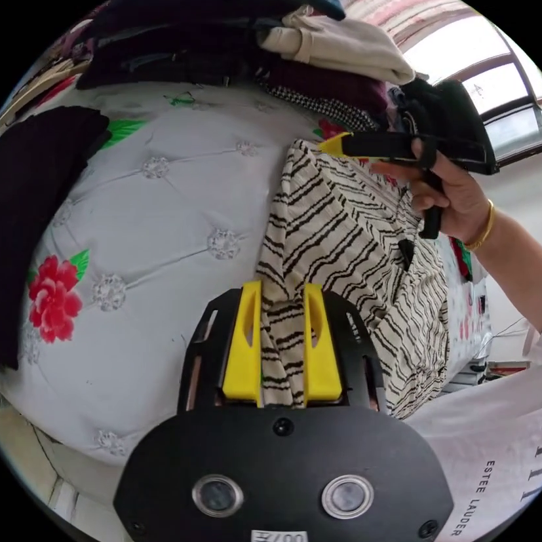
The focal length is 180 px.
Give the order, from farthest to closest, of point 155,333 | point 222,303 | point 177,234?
point 177,234, point 155,333, point 222,303

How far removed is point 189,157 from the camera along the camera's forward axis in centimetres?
17.3

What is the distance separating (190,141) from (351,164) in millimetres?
278

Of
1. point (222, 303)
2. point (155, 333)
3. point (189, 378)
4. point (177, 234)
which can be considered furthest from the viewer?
point (177, 234)

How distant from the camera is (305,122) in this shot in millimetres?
279

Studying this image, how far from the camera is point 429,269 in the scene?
0.932 feet

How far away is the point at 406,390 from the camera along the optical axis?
21.7cm

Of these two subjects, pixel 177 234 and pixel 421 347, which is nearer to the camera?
pixel 177 234

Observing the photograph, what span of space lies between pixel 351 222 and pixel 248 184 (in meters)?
0.132

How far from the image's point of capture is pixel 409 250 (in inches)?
10.74

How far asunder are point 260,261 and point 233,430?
0.470 feet

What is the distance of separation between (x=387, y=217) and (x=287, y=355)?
289 millimetres

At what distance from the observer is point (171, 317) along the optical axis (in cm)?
13.6

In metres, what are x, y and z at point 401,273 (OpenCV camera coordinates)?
(0.208, 0.001, 0.249)

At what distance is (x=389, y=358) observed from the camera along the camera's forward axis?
197 mm

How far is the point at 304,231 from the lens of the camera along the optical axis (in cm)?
18.7

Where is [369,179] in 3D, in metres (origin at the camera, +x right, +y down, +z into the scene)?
(0.195, -0.189, 0.315)

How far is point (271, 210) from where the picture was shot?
0.199 m

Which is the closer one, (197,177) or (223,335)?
(223,335)

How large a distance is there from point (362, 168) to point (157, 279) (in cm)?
39.4

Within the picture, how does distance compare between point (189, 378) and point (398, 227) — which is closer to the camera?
point (189, 378)

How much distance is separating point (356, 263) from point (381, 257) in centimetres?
4.7

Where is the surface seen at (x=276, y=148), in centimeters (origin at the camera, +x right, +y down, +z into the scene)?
(0.5, -17.2, 22.8)
